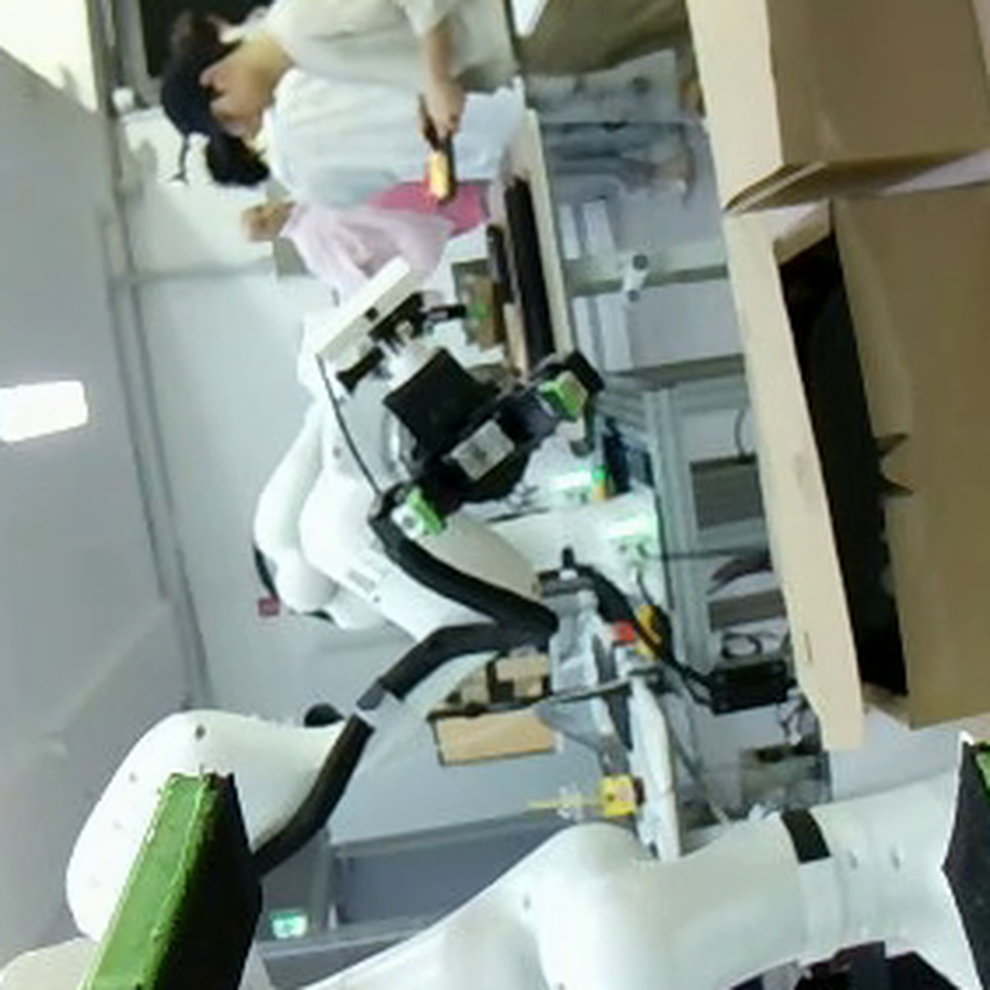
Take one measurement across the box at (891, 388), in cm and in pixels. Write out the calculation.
Actual span ≈ 24.3 cm
Opposite edges: (862, 199), (943, 721)
Span in pixels = sqrt((943 - 862)^2 + (721 - 199)^2) = 528 px
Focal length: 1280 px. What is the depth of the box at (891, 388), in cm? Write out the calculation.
Distance = focal length * actual span / span in pixels = 1280 * 24.3 / 528 = 58.9 cm
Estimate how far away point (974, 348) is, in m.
0.554
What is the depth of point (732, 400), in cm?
238.4
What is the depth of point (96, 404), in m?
5.005
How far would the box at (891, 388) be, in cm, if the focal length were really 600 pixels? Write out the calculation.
Distance = focal length * actual span / span in pixels = 600 * 24.3 / 528 = 27.6 cm
